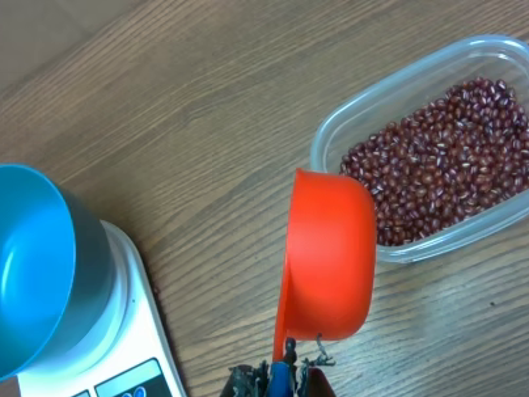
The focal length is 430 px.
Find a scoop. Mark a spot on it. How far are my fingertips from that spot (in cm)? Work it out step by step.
Where the fingertips would meet: pixel (291, 390), depth ≈ 9.5 cm
Scoop: pixel (329, 250), depth ≈ 12.7 cm
Ahead = object depth − fingertip depth = 12.7 − 9.5 = 3.2 cm
Right of the fingertips ≈ 1.1 cm
Down from the fingertips ≈ -3.0 cm
Total distance = √(ahead² + right² + down²) = √(3.2² + 1.1² + (-3.0)²) = 4.5 cm
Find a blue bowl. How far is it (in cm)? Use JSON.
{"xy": [12, 282], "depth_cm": 39.0}
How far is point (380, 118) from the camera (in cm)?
30.8
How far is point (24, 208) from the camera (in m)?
0.375
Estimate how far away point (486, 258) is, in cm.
31.3
